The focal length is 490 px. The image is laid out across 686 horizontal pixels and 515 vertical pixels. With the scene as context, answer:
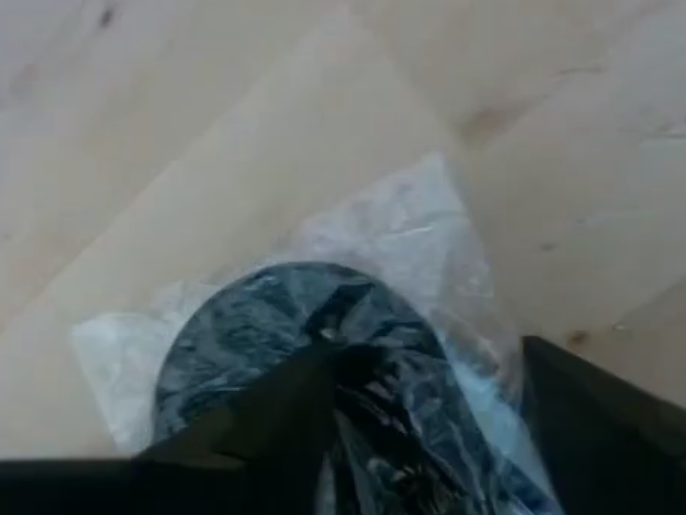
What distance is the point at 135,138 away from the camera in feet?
0.41

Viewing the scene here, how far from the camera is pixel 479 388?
95 millimetres

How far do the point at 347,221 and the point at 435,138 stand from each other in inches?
0.99

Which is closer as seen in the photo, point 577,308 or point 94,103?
point 577,308

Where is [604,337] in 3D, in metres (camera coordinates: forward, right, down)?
(0.095, 0.053, 0.016)

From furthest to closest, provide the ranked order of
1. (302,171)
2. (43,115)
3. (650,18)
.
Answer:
1. (43,115)
2. (302,171)
3. (650,18)

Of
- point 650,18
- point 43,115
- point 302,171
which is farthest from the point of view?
point 43,115

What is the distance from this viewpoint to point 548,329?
9.9 centimetres

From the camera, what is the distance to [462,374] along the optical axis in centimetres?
9.6

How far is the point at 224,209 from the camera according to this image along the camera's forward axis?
11.9cm

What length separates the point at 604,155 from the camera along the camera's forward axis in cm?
9.1

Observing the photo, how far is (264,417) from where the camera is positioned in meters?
0.07

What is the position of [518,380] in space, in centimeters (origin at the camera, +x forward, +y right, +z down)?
(9.6, 3.5, 2.5)

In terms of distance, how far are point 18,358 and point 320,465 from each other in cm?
10.6

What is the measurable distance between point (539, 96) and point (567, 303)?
0.04 metres

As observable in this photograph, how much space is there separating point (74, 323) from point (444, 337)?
102mm

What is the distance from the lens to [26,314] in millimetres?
144

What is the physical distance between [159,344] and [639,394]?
10.7cm

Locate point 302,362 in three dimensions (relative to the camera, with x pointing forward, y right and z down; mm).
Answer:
(92, -7, 20)

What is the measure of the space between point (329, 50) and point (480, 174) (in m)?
0.04

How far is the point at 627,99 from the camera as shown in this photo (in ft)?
0.29

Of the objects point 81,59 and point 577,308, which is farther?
point 81,59

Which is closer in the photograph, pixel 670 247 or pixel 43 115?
pixel 670 247
